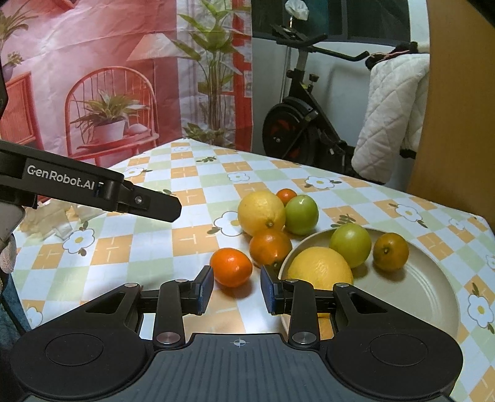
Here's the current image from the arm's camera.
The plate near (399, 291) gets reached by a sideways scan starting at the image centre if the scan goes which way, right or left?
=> Right
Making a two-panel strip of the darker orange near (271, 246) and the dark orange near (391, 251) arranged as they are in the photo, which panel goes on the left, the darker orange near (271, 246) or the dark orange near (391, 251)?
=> The darker orange
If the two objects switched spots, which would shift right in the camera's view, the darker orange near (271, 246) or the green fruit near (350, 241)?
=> The darker orange
